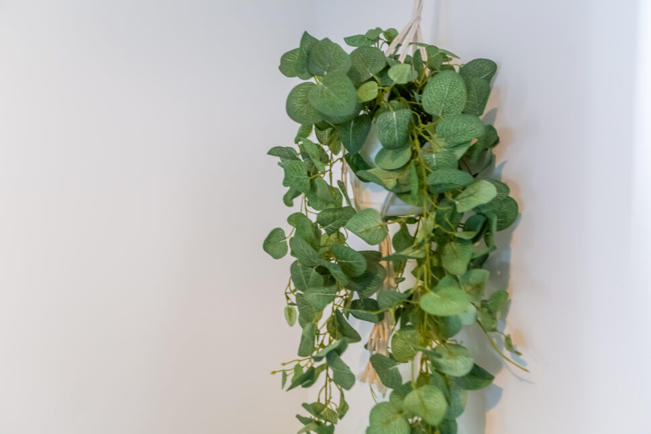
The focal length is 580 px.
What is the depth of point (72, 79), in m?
0.878
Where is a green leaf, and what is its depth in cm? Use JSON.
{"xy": [460, 128], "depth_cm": 59.8}
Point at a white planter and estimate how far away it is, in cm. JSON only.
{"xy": [374, 190], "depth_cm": 69.0}
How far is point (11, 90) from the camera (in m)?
0.829
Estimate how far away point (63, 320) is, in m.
0.858
